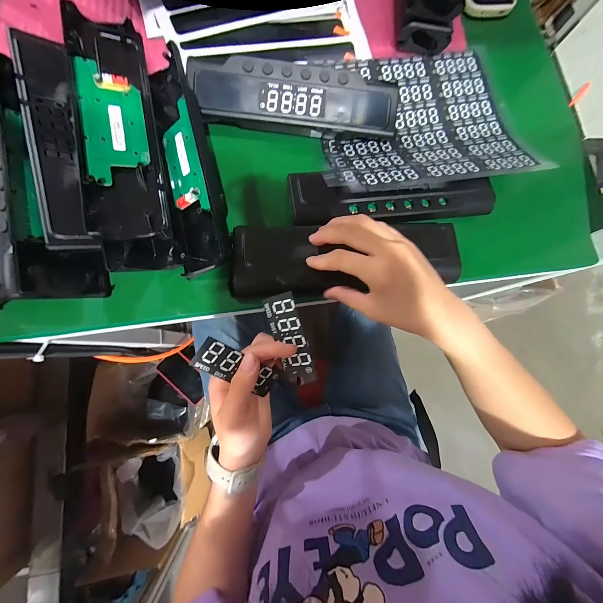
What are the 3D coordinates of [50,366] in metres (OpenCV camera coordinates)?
(-0.816, 0.210, 0.830)

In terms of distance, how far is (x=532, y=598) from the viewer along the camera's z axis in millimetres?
148

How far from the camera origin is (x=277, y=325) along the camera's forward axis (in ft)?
0.77

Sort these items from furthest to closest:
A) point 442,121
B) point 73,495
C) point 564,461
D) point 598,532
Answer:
point 73,495, point 442,121, point 564,461, point 598,532

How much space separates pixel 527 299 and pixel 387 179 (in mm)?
727

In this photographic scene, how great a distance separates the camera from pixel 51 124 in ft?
0.83

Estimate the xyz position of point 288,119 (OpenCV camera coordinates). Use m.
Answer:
(-0.015, -0.213, 0.299)

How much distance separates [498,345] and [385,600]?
227 millimetres

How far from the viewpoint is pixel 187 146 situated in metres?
0.28

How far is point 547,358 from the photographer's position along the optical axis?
118.7 cm

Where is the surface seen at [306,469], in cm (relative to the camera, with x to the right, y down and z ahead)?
(0.6, 20.1, 30.6)

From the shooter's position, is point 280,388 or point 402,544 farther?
point 280,388

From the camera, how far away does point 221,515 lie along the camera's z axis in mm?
252

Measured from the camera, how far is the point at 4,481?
0.71 m

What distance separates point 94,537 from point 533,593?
1.15 meters

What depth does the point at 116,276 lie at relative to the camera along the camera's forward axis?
278 millimetres

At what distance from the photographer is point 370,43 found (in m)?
0.35

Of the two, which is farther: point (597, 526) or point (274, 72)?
point (274, 72)

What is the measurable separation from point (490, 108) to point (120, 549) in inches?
50.23

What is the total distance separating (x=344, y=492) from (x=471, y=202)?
0.36 metres

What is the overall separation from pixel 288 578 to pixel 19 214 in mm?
383

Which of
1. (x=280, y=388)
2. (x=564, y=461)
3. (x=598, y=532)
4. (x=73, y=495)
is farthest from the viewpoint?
(x=73, y=495)

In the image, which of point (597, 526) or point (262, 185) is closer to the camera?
point (597, 526)
